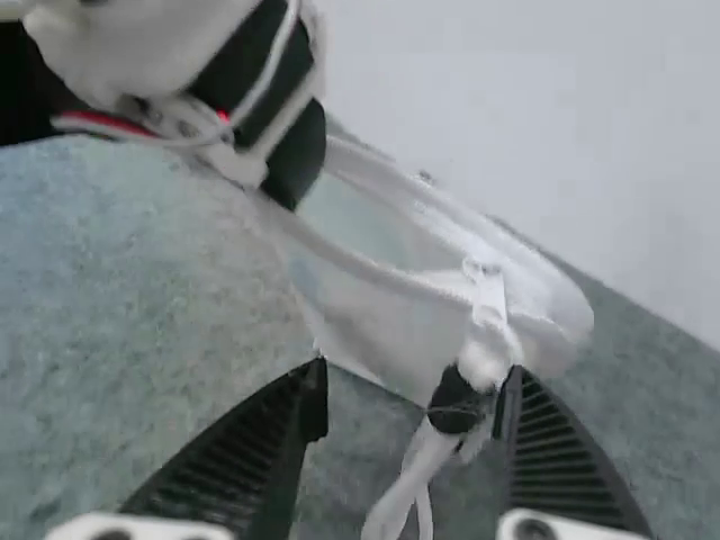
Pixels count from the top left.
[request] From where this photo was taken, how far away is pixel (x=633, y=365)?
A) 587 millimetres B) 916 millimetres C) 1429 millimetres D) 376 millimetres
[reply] D
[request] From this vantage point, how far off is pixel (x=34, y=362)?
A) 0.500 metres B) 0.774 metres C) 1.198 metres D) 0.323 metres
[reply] D
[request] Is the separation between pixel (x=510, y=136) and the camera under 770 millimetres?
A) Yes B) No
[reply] A
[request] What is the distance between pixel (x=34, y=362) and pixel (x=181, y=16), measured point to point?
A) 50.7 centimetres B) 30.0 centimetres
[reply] B
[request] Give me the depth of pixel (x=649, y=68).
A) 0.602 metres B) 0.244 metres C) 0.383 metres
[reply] C
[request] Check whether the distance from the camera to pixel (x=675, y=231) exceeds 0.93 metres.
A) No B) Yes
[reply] A
